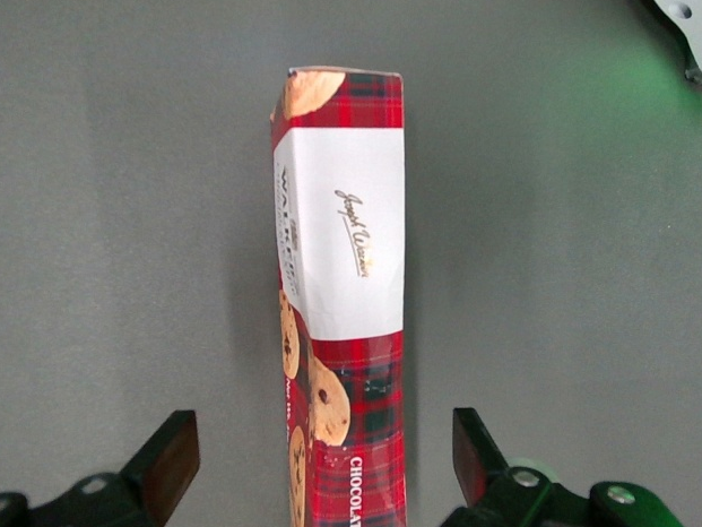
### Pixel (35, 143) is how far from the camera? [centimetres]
About 20 centimetres

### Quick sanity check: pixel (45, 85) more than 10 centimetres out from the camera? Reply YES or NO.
YES

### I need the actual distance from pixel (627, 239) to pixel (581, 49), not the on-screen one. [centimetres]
About 11 centimetres

